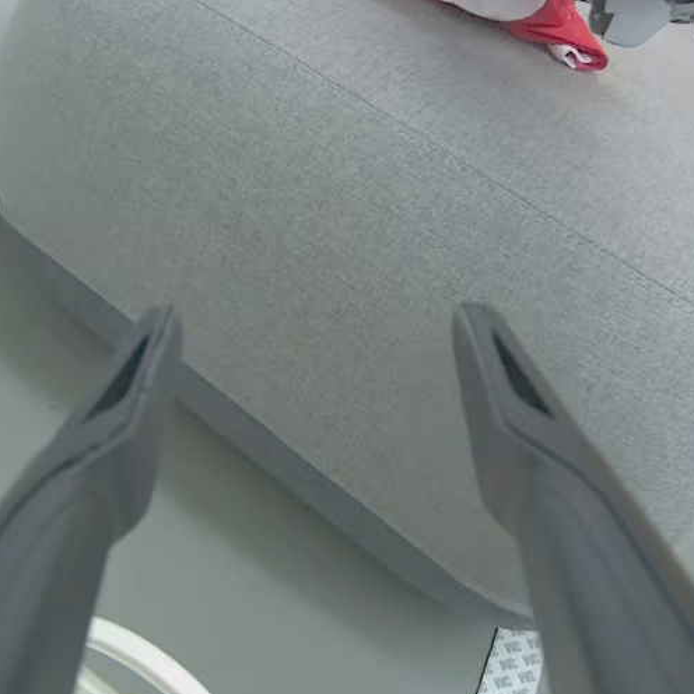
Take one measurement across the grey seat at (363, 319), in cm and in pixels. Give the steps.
True span ≈ 35.2 cm
Opposite edges: (307, 499), (461, 13)
Apparent span = sqrt((461 - 307)^2 + (499 - 13)^2) = 510 px
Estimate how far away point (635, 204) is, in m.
0.377
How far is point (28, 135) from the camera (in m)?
0.484
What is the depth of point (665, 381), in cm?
35.2
